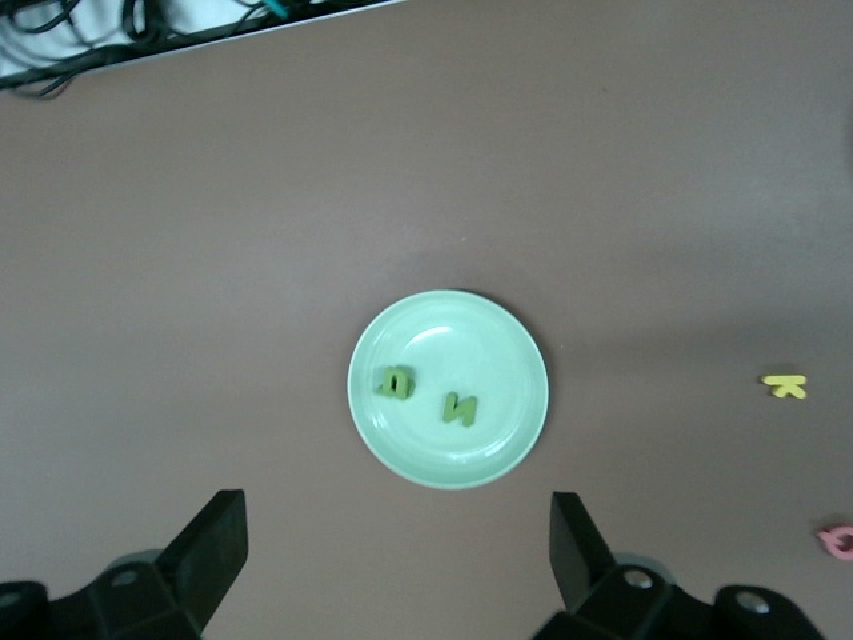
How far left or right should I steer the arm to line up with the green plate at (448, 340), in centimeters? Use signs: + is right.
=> +2.8
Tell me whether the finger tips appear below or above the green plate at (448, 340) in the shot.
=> below
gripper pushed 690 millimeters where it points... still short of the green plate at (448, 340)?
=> no
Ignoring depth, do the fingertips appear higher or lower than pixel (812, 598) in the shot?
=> higher
